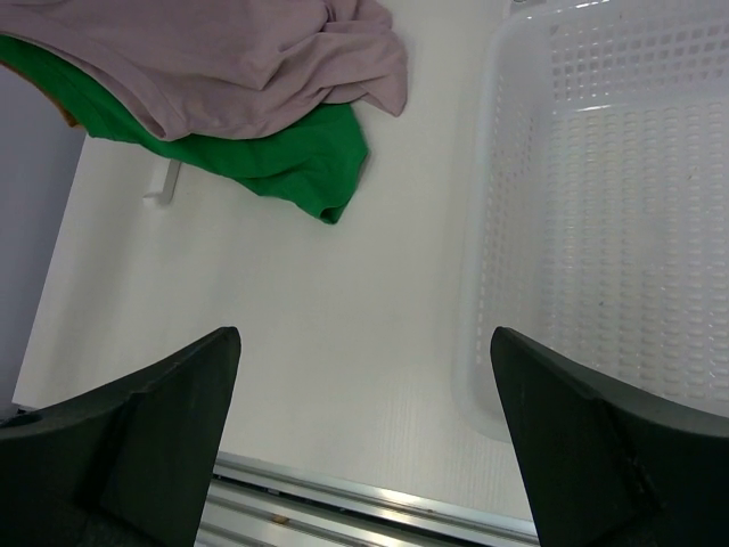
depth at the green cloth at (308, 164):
0.55 metres.
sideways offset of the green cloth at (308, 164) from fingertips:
Left: 0.07 metres.
